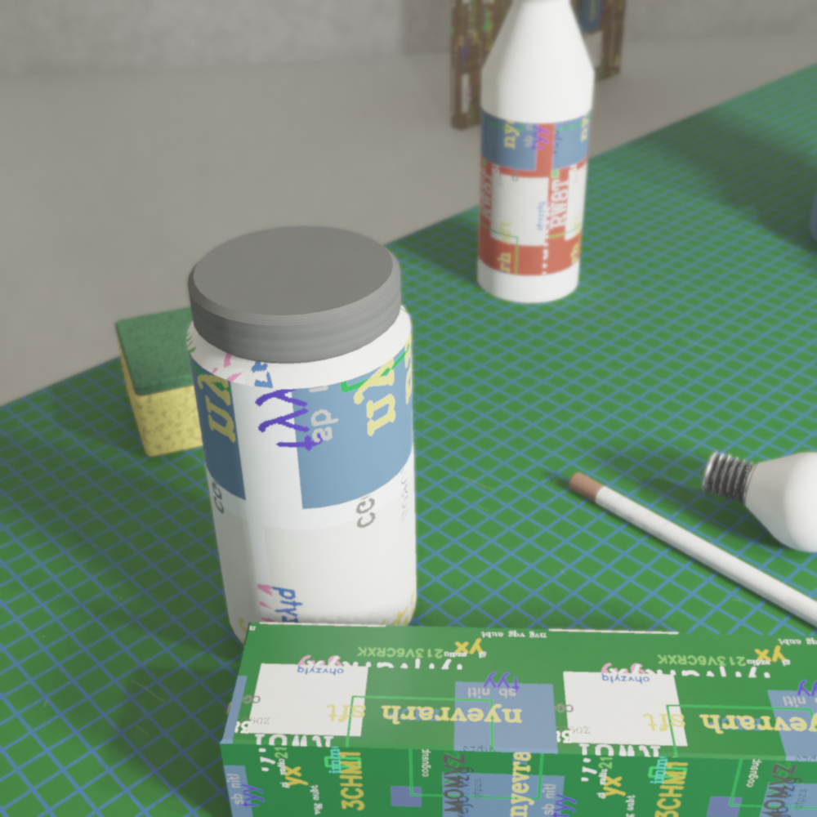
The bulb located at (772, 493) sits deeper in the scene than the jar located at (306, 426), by 9 cm.
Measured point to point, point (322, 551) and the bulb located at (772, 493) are 17 cm apart.
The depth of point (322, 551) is 32 cm.
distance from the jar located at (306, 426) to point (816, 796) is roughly 17 cm
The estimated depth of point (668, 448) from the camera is 46 cm.
